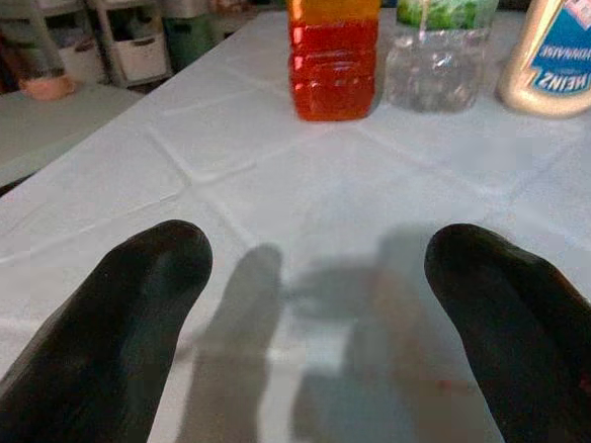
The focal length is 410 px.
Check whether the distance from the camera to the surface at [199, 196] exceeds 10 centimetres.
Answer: yes
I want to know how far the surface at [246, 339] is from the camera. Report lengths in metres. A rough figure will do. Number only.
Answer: 0.13
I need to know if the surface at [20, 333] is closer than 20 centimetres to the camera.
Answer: yes
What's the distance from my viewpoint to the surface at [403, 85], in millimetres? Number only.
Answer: 275
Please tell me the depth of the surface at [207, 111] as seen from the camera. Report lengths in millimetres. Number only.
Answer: 312
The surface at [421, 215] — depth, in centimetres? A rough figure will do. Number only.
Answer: 18
